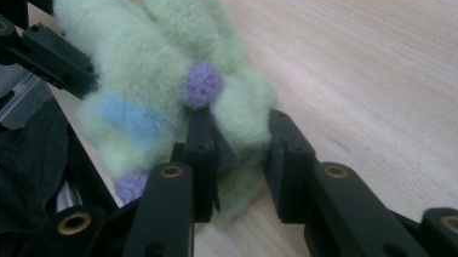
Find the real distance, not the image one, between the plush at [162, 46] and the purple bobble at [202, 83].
About 2.0 cm.
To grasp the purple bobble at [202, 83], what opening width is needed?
About 1.6 cm.
